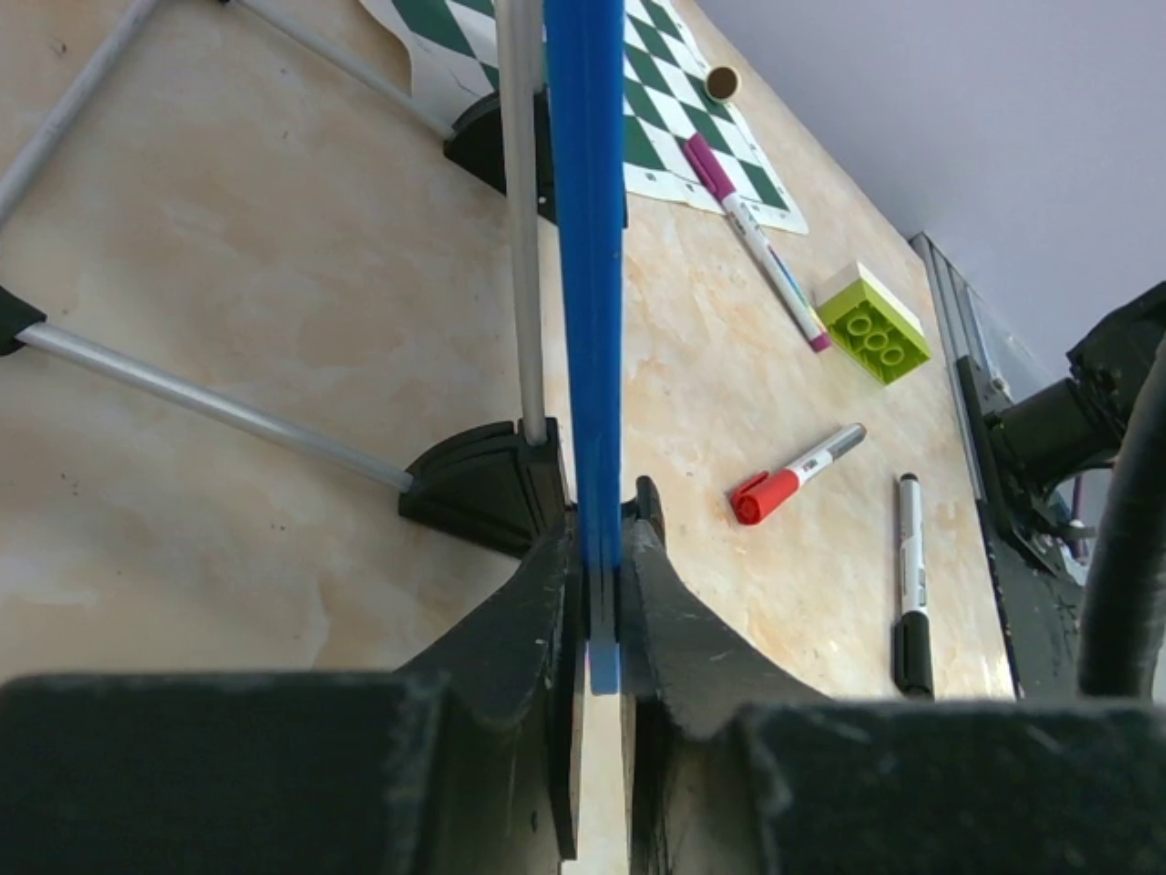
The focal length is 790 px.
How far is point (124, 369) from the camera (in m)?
0.160
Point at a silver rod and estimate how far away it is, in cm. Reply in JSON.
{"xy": [46, 338], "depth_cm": 15.1}
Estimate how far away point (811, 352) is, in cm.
42.5
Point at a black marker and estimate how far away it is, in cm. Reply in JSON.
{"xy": [910, 637], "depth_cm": 32.2}
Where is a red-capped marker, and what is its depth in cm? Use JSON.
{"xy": [769, 487], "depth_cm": 29.9}
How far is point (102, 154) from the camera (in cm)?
18.4
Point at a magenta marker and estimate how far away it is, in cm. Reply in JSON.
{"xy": [705, 164], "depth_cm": 44.7}
